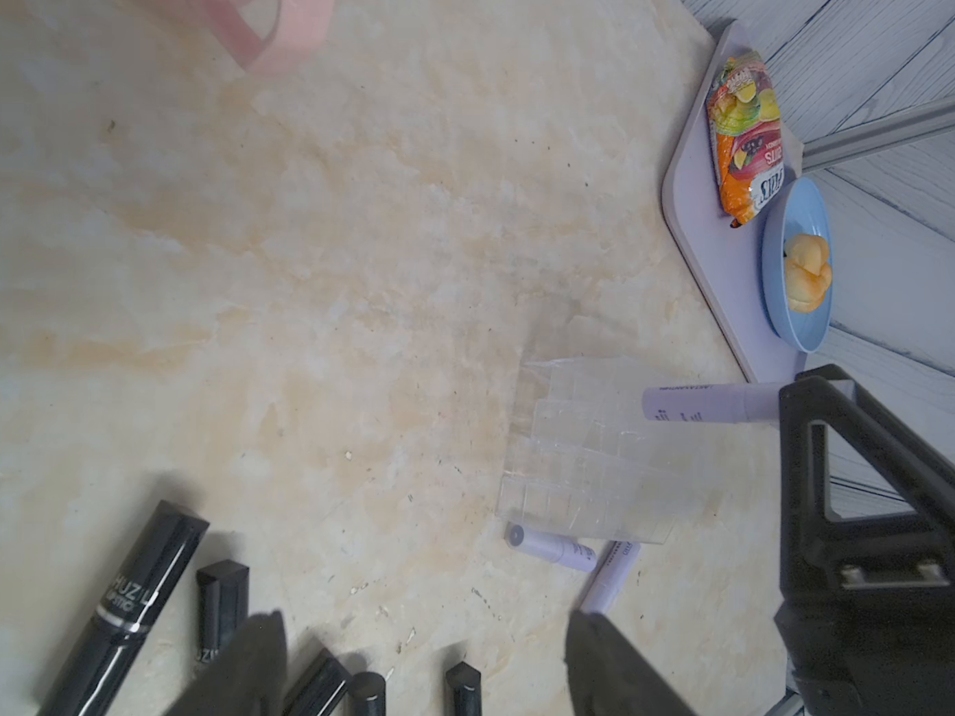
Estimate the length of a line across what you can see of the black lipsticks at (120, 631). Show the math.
Actual size ≈ 1.9 cm
Opposite edges: (92, 616), (143, 644)
Size in pixels = √((143 - 92)² + (644 - 616)²) = 58 px
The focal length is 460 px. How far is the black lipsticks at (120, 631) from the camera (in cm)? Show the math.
Distance = focal length × actual size / size in pixels = 460 × 1.9 / 58 = 15.1 cm
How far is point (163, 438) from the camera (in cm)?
17.9
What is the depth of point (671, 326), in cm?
41.8
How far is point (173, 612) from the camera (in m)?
0.18
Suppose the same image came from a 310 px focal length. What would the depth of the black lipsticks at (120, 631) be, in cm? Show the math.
Distance = focal length × actual size / size in pixels = 310 × 1.9 / 58 = 10.2 cm
